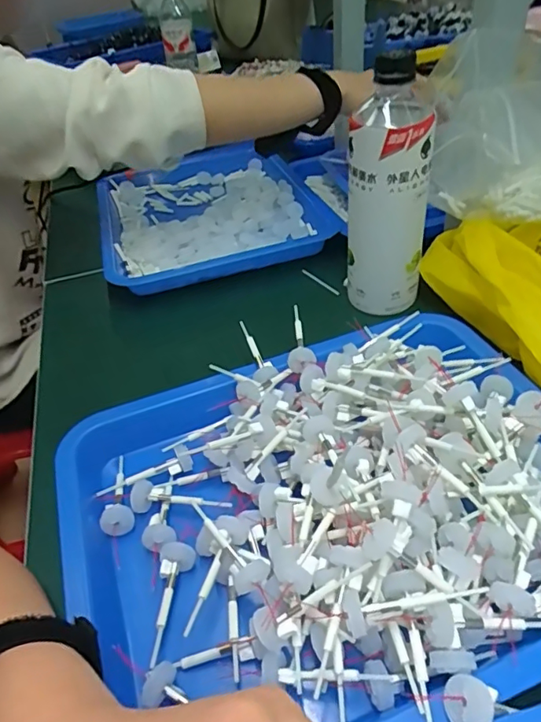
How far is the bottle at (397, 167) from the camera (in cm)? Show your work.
Edge pixels: (400, 50), (372, 314)
Actual size: about 23.0 cm
Size in pixels = sqrt((400 - 372)^2 + (314 - 50)^2) = 265 px
Focal length: about 520 px
Distance = focal length * actual size / size in pixels = 520 * 23.0 / 265 = 45.1 cm
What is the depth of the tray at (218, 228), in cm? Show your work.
Edge pixels: (103, 273), (335, 216)
Actual size: about 30.9 cm
Size in pixels = sqrt((335 - 103)^2 + (273 - 216)^2) = 239 px
Distance = focal length * actual size / size in pixels = 520 * 30.9 / 239 = 67.2 cm
